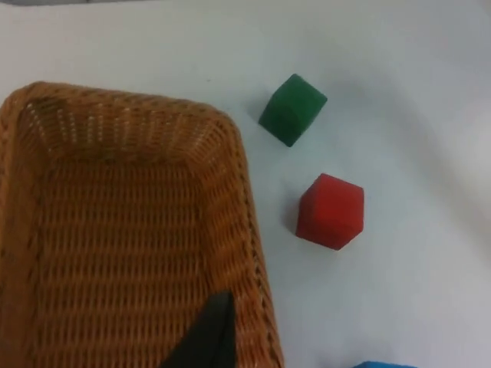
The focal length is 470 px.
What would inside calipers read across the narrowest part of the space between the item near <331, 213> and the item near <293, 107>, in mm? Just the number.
67
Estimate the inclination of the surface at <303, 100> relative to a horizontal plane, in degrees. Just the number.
2
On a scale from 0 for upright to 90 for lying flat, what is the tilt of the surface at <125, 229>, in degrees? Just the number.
89
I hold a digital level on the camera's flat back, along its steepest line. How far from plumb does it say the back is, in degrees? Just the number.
51
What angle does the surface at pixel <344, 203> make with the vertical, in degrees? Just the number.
89
